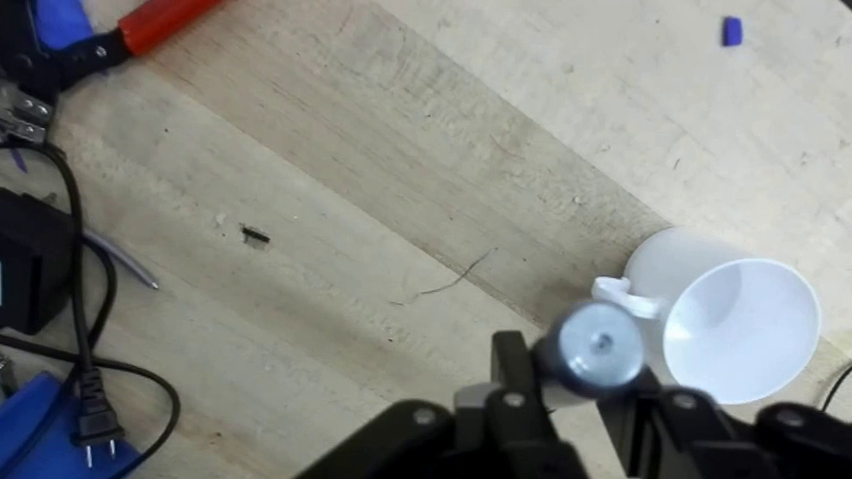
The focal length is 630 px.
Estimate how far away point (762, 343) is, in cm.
31.1
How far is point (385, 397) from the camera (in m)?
0.388
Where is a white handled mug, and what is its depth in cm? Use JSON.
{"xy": [723, 306], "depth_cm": 34.3}
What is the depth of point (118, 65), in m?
0.319
